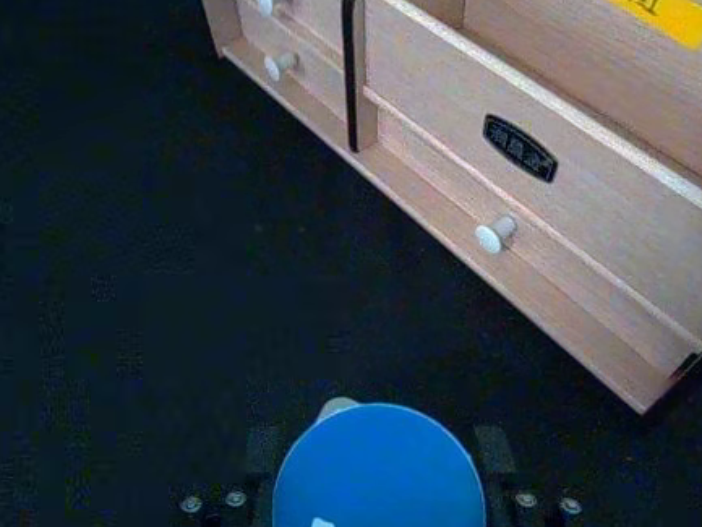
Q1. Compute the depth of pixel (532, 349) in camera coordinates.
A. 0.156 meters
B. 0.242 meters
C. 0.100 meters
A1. B.

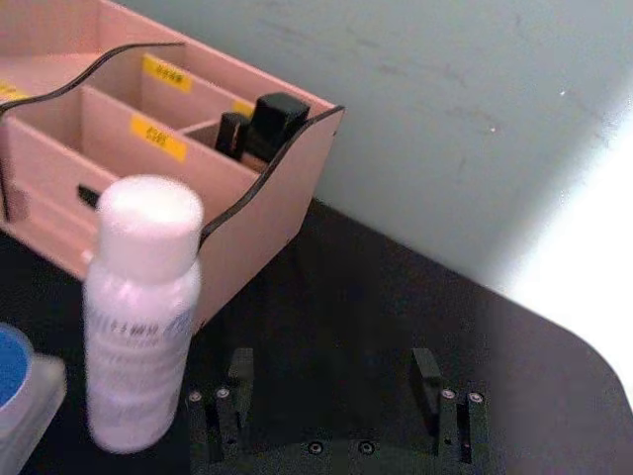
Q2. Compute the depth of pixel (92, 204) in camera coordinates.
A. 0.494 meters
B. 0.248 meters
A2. B.

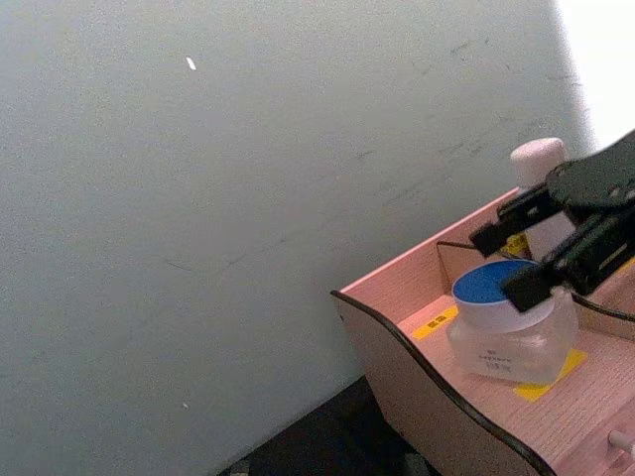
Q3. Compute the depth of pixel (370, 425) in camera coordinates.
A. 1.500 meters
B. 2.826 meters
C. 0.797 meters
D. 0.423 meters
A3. D.

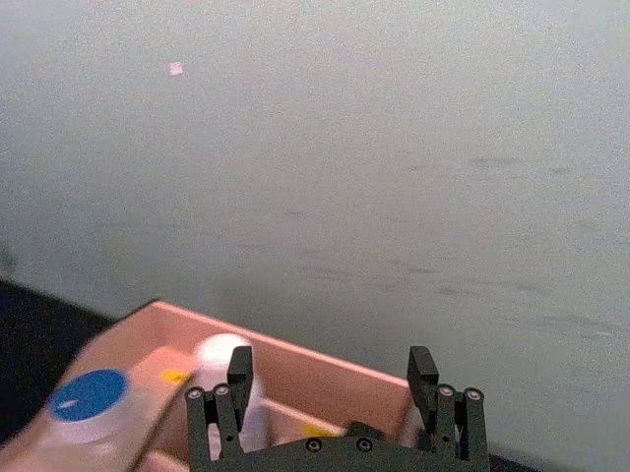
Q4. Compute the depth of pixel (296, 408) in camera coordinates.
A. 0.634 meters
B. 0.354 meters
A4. B.

